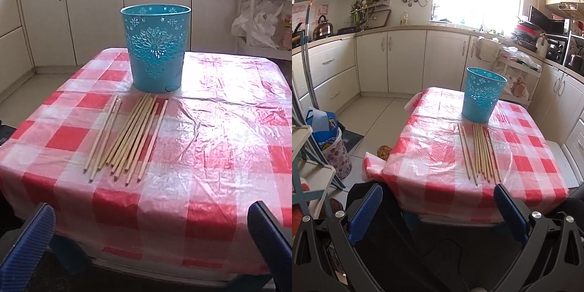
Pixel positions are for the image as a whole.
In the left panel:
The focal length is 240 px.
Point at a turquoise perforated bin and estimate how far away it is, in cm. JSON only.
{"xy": [155, 48], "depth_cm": 40.1}
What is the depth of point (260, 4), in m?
0.841
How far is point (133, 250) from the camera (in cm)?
30.1
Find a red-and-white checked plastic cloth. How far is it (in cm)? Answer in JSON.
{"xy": [227, 151], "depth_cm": 32.7}
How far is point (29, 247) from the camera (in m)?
0.083
